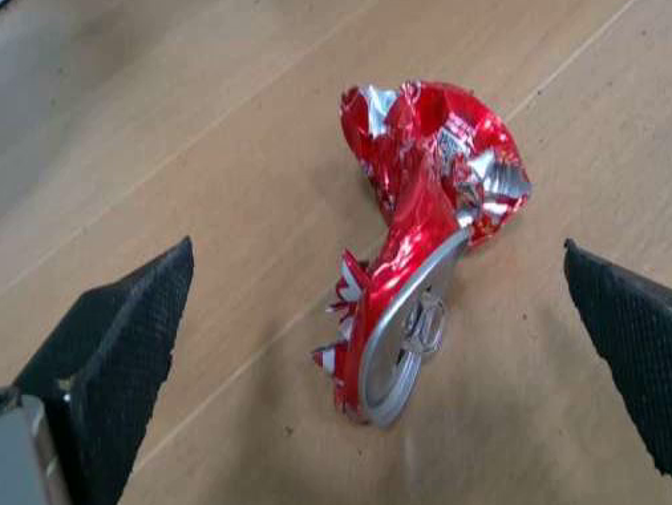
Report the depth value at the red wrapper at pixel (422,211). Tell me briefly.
The red wrapper at pixel (422,211) sits about 13.5 centimeters away.
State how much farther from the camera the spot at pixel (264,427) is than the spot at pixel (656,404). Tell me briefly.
It's 7.6 centimeters farther away.
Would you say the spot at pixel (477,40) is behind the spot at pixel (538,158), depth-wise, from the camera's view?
Yes
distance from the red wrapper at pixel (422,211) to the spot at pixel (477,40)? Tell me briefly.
~15.5 centimeters
